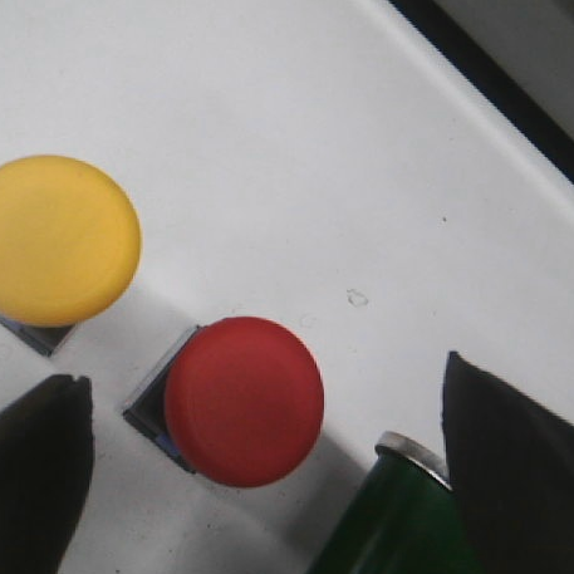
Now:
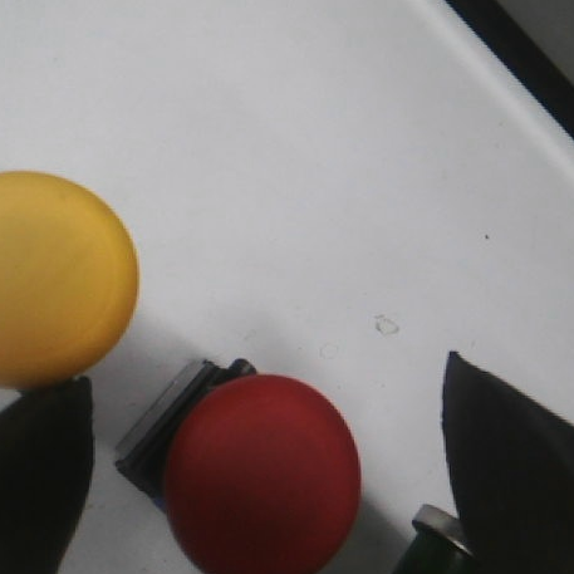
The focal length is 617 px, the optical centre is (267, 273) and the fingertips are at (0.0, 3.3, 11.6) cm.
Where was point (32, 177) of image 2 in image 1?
[54, 159]
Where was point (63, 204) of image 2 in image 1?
[80, 179]
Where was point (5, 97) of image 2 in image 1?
[20, 105]
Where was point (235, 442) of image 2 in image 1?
[221, 366]
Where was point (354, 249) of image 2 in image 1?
[328, 232]
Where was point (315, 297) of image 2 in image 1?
[294, 274]
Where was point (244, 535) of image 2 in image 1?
[227, 439]
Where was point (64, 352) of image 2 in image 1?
[80, 299]
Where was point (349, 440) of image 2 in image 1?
[316, 371]
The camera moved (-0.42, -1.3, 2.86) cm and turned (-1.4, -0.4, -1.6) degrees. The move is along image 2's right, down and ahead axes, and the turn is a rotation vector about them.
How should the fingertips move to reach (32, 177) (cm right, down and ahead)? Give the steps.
Match in image 1: (54, 159)
Lens distortion: small
Without the rotation = (54, 159) rotated by (1.4, 0.4, 1.6) degrees = (61, 138)
Disparity in y = 138 − 177 = -39 px
Pixels from centre = 138 − 273 = -135 px
Depth = (focal length × move down − pixels from centre × move ahead) / disparity = (617 × (-1.3) − (-135) × 2.86) / (-39) = (-802.1 − (-386.1)) / (-39) = -416 / (-39) = 10.7 cm
Right of the camera = (x − centre x) × depth / focal length = (32 − 267) × 10.7 / 617 = -4.1 cm
Down from the camera = (y − centre y) × depth / focal length = (177 − 273) × 10.7 / 617 = -1.7 cm
Offset = (right, down, depth) − fingertips = (-4.1, -1.7, 10.7) − (0.0, 3.3, 11.6) = (-4.1, -5.0, -0.9) cm
Between the fingers? no
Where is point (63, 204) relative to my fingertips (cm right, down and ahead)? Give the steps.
Match in image 1: (80, 179)
Lens distortion: small
Without the rotation = (80, 179) rotated by (1.4, 0.4, 1.6) degrees = (87, 159)
Disparity in y = 159 − 204 = -45 px
Pixels from centre = 159 − 273 = -114 px
Depth = (focal length × move down − pixels from centre × move ahead) / disparity = (617 × (-1.3) − (-114) × 2.86) / (-45) = (-802.1 − (-326.04)) / (-45) = -476.06 / (-45) = 10.6 cm
Right of the camera = (x − centre x) × depth / focal length = (63 − 267) × 10.6 / 617 = -3.5 cm
Down from the camera = (y − centre y) × depth / focal length = (204 − 273) × 10.6 / 617 = -1.2 cm
Offset = (right, down, depth) − fingertips = (-3.5, -1.2, 10.6) − (0.0, 3.3, 11.6) = (-3.5, -4.5, -1.0) cm
Between the fingers? no
